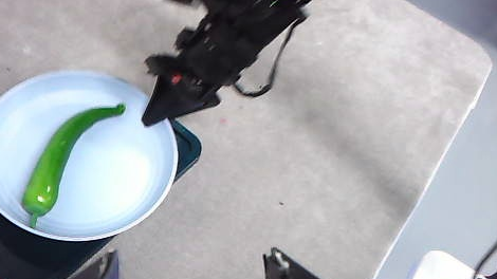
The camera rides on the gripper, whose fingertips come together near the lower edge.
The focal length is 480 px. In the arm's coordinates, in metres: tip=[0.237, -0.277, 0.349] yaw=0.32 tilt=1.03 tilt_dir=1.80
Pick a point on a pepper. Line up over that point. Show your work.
Pepper: at (41, 193)
Going straight down, the gripper lands: below the image
Offset right in the image ≈ -0.108 m
Offset up in the image ≈ 0.209 m
Image right, in the arm's axes = (cos(yaw), sin(yaw)) = (cos(0.32), sin(0.32)) = (0.949, 0.315)
Image up, in the arm's axes = (-sin(yaw), cos(yaw)) = (-0.315, 0.949)
Move = offset right × image right + offset up × image up = -0.108 × (0.949, 0.315) + 0.209 × (-0.315, 0.949) = (-0.168, 0.164) m
New position = tip + move = (0.237, -0.277) + (-0.168, 0.164) = (0.069, -0.113) m
Length of the move = √((-0.168)² + 0.164²) = 0.235 m
Already lined up (within 0.02 m)? 0.235 ≥ 0.02, so no
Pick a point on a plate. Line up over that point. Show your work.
Plate: at (121, 167)
Going straight down, the gripper lands: below the image
Offset right in the image ≈ -0.036 m
Offset up in the image ≈ 0.274 m
Image right, in the arm's axes = (cos(yaw), sin(yaw)) = (cos(0.32), sin(0.32)) = (0.949, 0.315)
Image up, in the arm's axes = (-sin(yaw), cos(yaw)) = (-0.315, 0.949)
Move = offset right × image right + offset up × image up = -0.036 × (0.949, 0.315) + 0.274 × (-0.315, 0.949) = (-0.120, 0.249) m
New position = tip + move = (0.237, -0.277) + (-0.120, 0.249) = (0.117, -0.028) m
Length of the move = √((-0.120)² + 0.249²) = 0.276 m
Already lined up (within 0.02 m)? 0.276 ≥ 0.02, so no
